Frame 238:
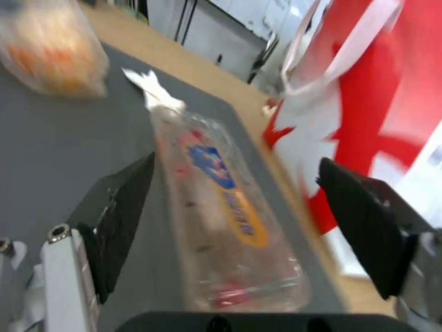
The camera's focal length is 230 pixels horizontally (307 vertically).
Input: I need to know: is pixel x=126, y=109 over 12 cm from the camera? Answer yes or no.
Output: Yes
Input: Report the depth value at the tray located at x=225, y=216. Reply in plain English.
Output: Estimated at 24.1 cm.
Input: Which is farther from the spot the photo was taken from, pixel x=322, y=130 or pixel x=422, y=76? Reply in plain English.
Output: It would be pixel x=322, y=130.
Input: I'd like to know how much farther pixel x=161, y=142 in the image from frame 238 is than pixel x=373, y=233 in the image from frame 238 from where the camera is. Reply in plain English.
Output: Looks like 18.0 cm.
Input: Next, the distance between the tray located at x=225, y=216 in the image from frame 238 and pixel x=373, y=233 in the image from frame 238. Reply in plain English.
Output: That's roughly 16.4 cm.
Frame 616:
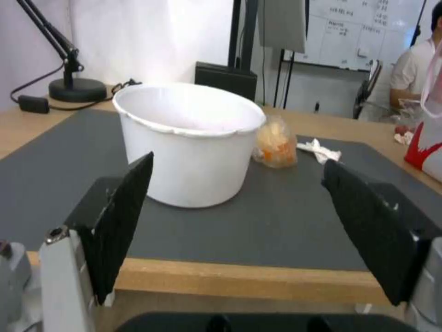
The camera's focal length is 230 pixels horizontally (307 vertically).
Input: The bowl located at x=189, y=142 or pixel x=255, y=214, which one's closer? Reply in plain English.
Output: The closer one is the bowl located at x=189, y=142.
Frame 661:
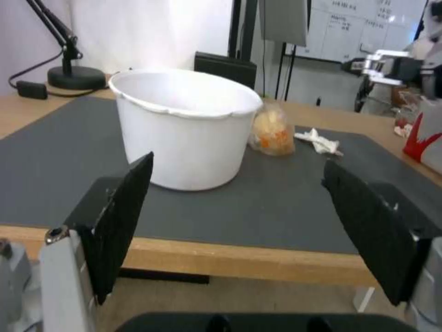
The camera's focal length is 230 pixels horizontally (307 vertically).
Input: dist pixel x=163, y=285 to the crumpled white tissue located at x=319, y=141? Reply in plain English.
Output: The distance is about 95.9 cm.
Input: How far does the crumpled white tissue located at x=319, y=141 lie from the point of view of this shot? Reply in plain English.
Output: It's roughly 48.0 cm from the lens.
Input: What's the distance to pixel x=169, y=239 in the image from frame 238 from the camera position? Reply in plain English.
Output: Depth: 19.3 cm.
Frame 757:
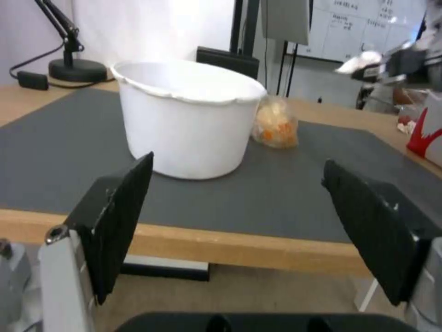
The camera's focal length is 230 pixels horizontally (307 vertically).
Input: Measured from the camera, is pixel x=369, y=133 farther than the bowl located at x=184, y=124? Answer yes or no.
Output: Yes
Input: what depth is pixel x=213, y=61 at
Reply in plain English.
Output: 68.4 cm, roughly.
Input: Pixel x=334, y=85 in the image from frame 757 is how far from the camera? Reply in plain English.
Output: Roughly 314.0 cm.
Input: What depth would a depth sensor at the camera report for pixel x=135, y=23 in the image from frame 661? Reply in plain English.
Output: I'd say 75.4 cm.
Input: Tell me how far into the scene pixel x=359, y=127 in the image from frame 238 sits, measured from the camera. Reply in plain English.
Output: The camera is 26.8 cm from pixel x=359, y=127 in the image from frame 238.
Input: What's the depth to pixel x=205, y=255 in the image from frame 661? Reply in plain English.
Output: 23.9 cm.
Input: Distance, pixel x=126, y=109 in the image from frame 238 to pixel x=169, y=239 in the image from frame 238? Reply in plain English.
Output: Somewhere around 15.8 cm.
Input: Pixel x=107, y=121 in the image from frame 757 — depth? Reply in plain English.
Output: The camera is 41.3 cm from pixel x=107, y=121 in the image from frame 757.
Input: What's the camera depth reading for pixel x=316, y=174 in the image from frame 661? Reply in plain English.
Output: It's roughly 40.1 cm from the lens.
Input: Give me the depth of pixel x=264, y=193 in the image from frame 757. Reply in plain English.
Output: Somewhere near 30.8 cm.
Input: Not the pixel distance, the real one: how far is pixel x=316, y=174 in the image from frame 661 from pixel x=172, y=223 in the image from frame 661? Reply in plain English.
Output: Close to 27.2 cm.
